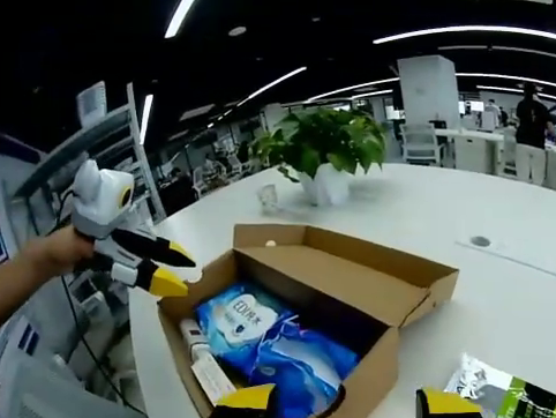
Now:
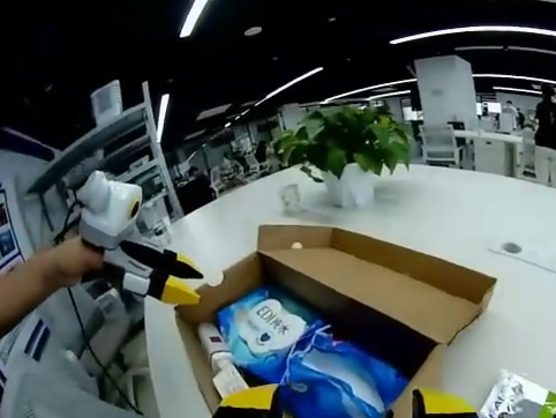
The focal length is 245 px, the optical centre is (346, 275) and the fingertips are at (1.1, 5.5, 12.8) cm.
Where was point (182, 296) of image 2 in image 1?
[170, 287]
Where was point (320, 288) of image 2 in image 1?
[290, 282]
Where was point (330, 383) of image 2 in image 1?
[294, 366]
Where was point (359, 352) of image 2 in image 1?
[321, 338]
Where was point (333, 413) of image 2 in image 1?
[298, 393]
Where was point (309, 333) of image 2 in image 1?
[278, 323]
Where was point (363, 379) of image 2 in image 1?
[324, 361]
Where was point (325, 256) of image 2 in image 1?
[297, 253]
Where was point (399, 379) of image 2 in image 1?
[355, 360]
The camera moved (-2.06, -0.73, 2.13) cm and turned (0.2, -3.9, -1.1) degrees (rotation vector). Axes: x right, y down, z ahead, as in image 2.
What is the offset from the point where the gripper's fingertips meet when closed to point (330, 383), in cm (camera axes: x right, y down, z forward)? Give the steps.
Match in image 1: (294, 366)
Lens distortion: too large to triangulate
Depth ~ 18.1 cm
Right of the camera ~ -1.3 cm
Down from the camera ~ 8.6 cm
Offset = (right, down, depth) - fingertips = (-1.3, 8.6, 18.1) - (1.1, 5.5, 12.8) = (-2.4, 3.1, 5.3) cm
If I closed now, would that point be between the fingertips? no
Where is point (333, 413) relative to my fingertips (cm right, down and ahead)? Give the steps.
Match in image 1: (298, 393)
Lens distortion: too large to triangulate
Depth ~ 16.8 cm
Right of the camera ~ -1.0 cm
Down from the camera ~ 10.7 cm
Offset = (right, down, depth) - fingertips = (-1.0, 10.7, 16.8) - (1.1, 5.5, 12.8) = (-2.1, 5.2, 4.0) cm
If I closed now, would that point be between the fingertips? no
